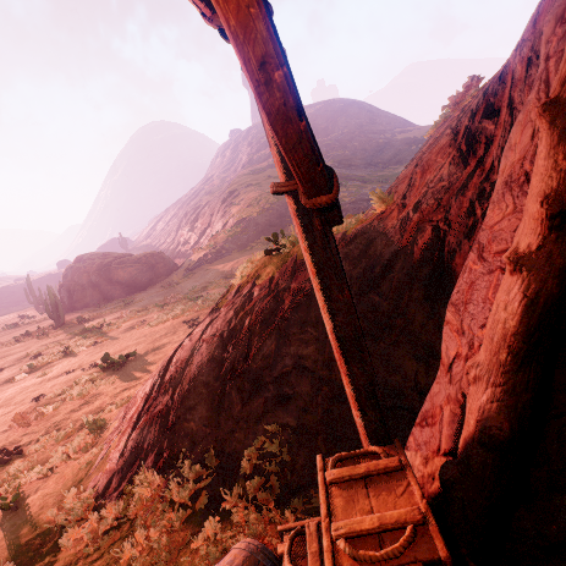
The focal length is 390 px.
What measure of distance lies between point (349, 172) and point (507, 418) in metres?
54.2

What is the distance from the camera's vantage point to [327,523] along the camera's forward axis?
2.63m

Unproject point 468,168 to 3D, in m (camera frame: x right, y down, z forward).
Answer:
(2.43, -1.53, 5.14)

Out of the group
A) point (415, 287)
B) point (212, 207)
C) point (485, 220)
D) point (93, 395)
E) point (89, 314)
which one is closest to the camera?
point (485, 220)

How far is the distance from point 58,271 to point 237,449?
80576mm

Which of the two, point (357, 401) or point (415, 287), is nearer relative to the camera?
point (357, 401)

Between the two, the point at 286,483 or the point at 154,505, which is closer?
the point at 286,483

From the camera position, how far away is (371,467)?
9.77 ft

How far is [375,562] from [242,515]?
274 cm

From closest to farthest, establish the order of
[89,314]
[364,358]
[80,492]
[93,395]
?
[364,358] → [80,492] → [93,395] → [89,314]

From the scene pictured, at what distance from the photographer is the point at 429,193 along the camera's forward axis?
5.43 m

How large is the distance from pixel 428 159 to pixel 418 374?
133 inches

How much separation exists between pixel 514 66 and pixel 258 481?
5.97 metres

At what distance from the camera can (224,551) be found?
438 cm

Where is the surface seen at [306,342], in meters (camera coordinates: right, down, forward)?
(0.30, 0.78, 5.42)

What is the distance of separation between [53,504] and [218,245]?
3177 centimetres

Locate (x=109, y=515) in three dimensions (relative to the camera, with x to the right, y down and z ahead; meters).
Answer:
(-2.42, 3.18, 5.65)

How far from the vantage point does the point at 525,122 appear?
123 inches

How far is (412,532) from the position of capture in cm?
236

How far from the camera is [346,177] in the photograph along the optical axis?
160 ft

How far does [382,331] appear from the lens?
500cm

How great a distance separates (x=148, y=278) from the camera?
36045mm

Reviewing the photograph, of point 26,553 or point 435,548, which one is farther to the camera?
point 26,553
